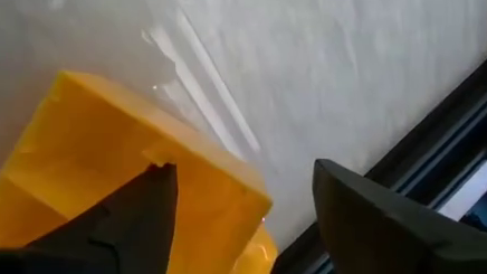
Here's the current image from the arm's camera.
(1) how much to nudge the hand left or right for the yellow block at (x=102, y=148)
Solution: Left by 40 mm
